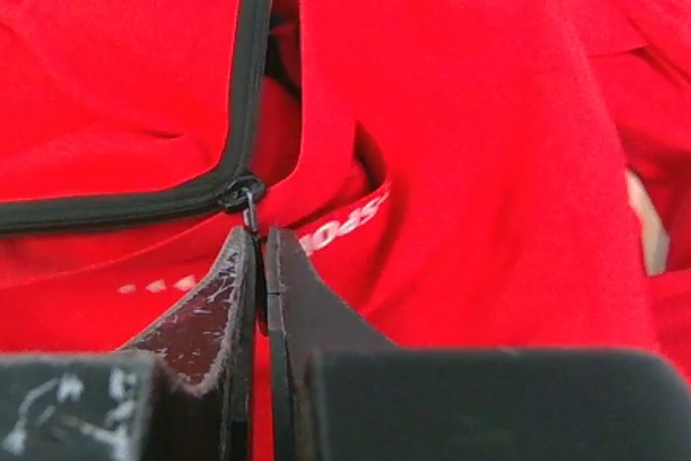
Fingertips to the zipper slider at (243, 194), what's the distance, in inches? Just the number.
0.6
